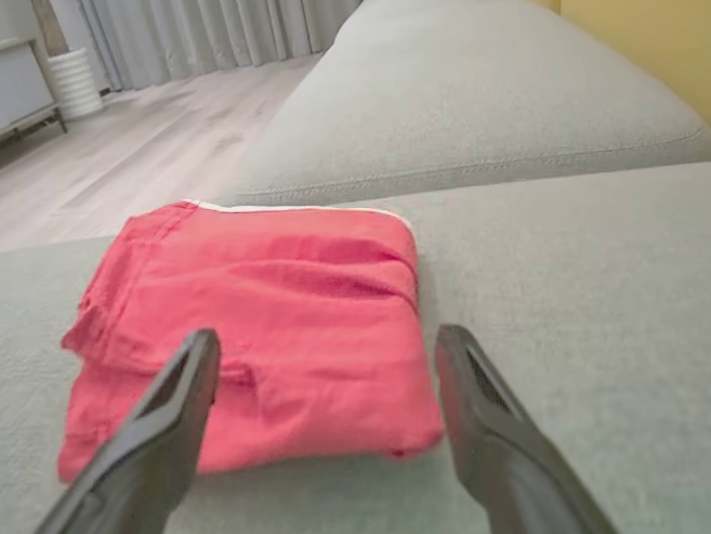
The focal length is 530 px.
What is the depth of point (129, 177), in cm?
196.2
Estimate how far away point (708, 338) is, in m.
0.219
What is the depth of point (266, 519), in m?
0.189
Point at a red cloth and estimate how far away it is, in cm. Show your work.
Pixel: (291, 277)
Edge pixels: (62, 345), (418, 322)
Apparent span = sqrt((418 - 62)^2 + (345 - 322)^2) = 357 px
Actual span: about 15.5 cm
Depth = focal length * actual span / apparent span = 530 * 15.5 / 357 = 23.0 cm
